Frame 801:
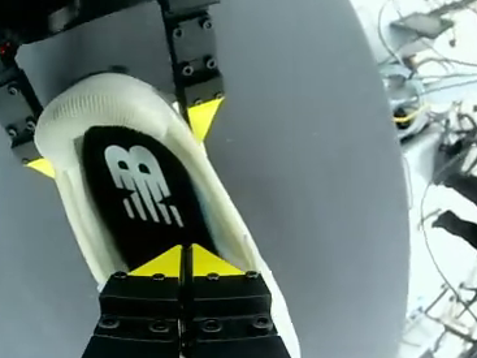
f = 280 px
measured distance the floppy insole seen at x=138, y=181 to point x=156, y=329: 0.097 metres
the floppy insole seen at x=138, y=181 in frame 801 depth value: 0.152 metres
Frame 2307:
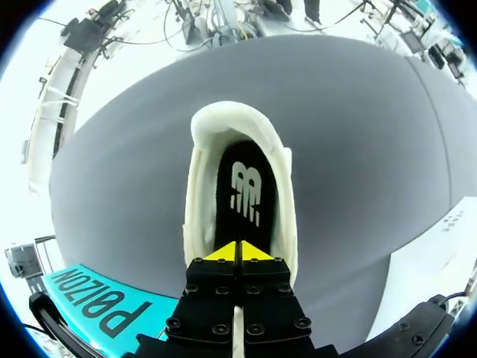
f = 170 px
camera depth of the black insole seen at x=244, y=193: 0.152 metres
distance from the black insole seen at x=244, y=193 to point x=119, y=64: 1.509 metres
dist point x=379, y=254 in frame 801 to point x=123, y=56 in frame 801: 0.313 metres
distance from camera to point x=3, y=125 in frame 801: 0.093 metres
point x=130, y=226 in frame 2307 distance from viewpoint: 0.222 metres
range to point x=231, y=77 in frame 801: 0.199 metres
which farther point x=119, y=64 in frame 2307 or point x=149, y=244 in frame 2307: point x=119, y=64 in frame 2307
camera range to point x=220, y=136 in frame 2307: 0.111 metres
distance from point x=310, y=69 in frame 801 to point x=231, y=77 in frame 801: 0.074 metres
